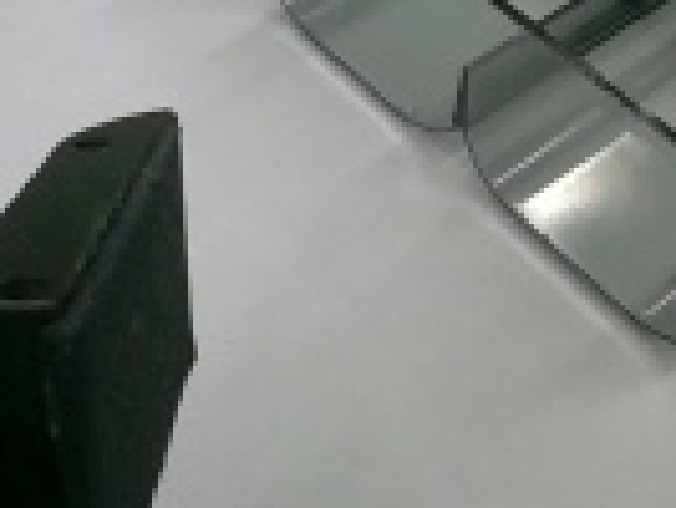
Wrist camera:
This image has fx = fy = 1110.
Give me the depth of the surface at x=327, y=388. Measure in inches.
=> 7in.
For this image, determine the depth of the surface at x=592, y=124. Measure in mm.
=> 168mm.
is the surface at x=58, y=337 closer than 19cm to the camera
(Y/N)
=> Y.
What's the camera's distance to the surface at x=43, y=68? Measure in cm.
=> 23cm.
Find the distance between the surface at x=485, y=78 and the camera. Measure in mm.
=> 184mm.
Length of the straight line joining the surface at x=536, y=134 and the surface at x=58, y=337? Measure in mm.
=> 121mm.
